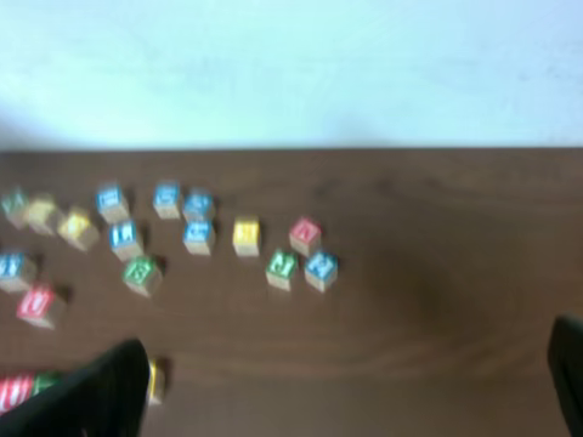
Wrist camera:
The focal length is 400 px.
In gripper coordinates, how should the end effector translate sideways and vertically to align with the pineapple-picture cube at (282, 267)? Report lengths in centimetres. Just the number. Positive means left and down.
[6.7, 18.1]

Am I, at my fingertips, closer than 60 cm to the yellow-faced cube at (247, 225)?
Yes

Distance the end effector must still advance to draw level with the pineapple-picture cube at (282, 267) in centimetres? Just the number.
33.2

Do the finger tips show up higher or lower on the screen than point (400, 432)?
Higher

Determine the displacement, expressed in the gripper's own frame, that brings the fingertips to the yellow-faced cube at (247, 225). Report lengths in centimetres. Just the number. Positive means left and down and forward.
[11.7, 14.9, 38.3]

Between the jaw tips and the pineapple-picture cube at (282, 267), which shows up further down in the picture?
The jaw tips

